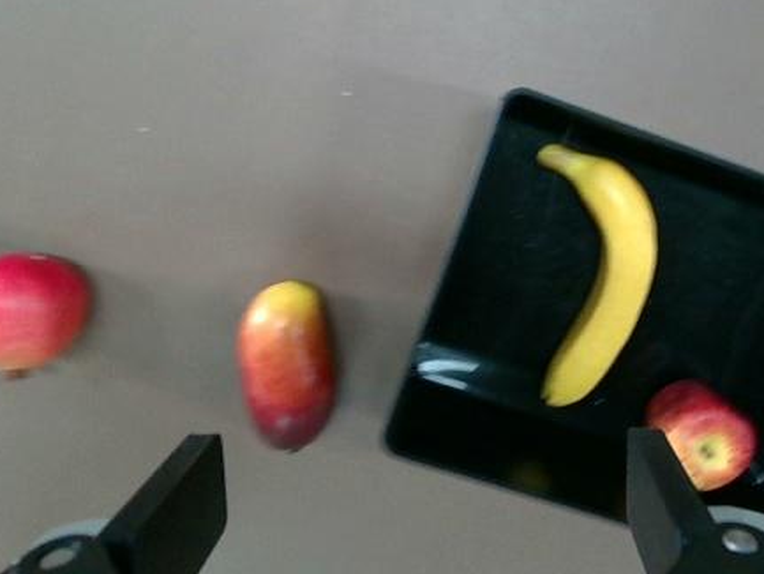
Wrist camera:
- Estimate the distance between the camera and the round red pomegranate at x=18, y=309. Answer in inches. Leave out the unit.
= 17.2
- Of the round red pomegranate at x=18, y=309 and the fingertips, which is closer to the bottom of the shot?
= the fingertips
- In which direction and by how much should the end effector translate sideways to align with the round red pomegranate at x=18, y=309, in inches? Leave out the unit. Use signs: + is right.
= -11.2
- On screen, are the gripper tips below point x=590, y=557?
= no
